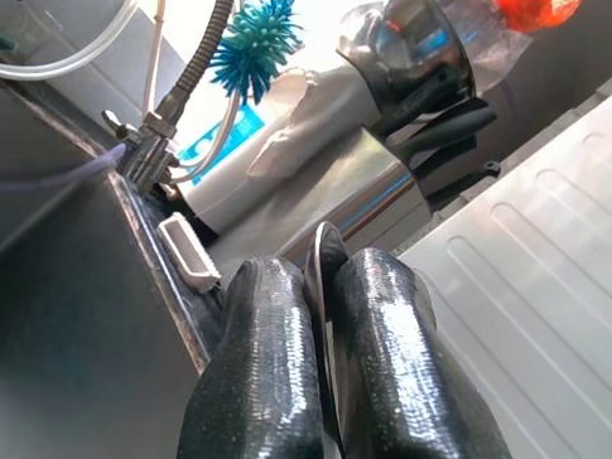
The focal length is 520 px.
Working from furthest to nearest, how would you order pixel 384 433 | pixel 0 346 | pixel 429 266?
pixel 429 266, pixel 0 346, pixel 384 433

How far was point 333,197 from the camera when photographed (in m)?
0.506

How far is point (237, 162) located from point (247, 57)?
0.504 feet

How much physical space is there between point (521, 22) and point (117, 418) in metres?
0.512

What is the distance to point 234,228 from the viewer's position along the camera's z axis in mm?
536

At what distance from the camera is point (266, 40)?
0.397 meters

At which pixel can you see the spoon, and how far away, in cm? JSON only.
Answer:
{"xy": [321, 279], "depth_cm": 9.0}

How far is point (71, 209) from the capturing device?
498 mm

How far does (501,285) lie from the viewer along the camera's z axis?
27.03 inches

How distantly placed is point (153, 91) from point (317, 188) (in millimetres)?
187

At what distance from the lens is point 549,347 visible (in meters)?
0.617

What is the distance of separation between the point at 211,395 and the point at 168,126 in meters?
0.325

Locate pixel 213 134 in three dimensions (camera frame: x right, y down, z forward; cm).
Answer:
(-10.5, -10.8, 57.1)

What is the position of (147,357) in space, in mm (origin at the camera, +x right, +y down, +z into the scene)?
(-128, 103, 394)

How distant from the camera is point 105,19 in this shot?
48.1 centimetres

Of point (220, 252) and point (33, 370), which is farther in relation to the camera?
point (220, 252)

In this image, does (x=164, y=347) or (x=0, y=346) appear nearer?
(x=164, y=347)

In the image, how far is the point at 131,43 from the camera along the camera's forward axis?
517 mm
